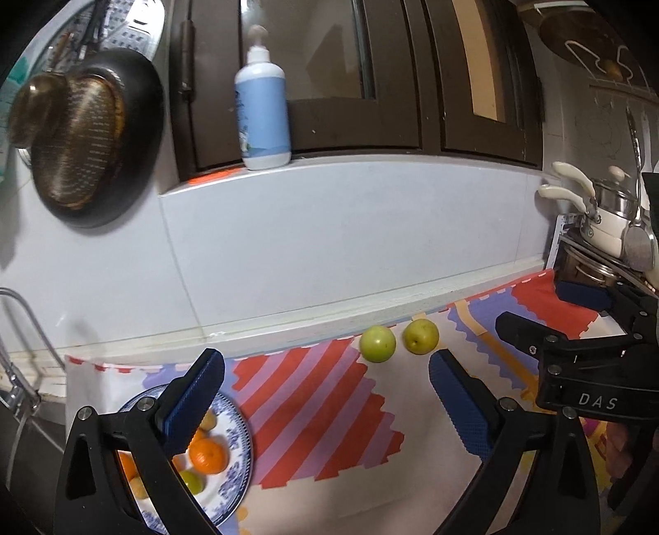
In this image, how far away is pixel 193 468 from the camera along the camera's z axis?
185mm

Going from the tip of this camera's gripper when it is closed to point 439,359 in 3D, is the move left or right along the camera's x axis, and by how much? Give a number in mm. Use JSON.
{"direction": "right", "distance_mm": 48}

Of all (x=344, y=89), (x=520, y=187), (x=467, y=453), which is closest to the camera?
(x=467, y=453)

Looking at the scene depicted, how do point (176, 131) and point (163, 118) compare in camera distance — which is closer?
point (163, 118)

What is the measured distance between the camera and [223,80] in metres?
0.236

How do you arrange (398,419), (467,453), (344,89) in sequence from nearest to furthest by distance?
(467,453), (398,419), (344,89)

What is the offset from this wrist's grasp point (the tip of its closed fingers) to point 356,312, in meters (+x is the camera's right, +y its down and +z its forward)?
(0.042, 0.012, 0.224)

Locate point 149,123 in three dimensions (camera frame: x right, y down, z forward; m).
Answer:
(-0.182, -0.160, 0.174)

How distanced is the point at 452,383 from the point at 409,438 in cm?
19.1

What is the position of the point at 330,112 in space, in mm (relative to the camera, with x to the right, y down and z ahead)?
(5, -230, 294)

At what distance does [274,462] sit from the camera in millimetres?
206

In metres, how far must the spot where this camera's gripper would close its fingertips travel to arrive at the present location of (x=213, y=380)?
0.060

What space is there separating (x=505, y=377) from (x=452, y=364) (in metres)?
0.274

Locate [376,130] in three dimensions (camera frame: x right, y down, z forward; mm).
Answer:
(72, -218, 318)

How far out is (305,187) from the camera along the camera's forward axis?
27.1 centimetres

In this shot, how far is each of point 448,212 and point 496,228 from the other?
0.413 feet

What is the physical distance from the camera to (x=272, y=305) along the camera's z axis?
332 mm

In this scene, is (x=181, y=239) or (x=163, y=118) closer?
(x=163, y=118)

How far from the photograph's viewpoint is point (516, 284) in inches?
16.48

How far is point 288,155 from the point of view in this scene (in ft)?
0.882

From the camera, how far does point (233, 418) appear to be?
243 millimetres

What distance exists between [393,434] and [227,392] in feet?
0.694

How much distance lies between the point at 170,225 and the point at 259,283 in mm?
133

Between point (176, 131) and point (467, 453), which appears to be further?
point (176, 131)

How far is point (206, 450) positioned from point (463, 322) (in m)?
0.401

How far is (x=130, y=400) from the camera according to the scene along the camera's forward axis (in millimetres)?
244

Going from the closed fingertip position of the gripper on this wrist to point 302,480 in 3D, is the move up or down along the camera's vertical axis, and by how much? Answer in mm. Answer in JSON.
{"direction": "down", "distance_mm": 159}
